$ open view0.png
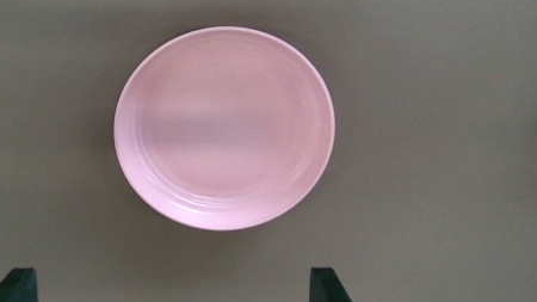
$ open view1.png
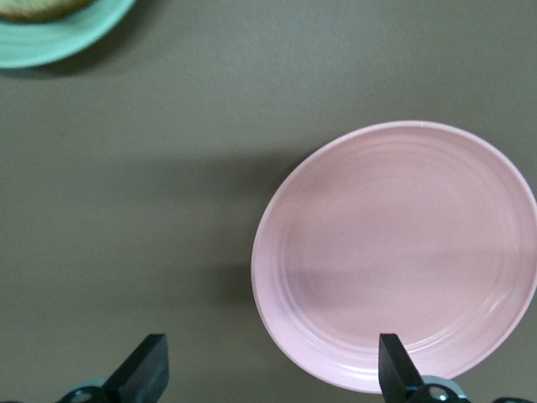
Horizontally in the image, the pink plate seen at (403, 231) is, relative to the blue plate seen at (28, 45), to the right.
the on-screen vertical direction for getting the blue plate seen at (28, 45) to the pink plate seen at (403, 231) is down
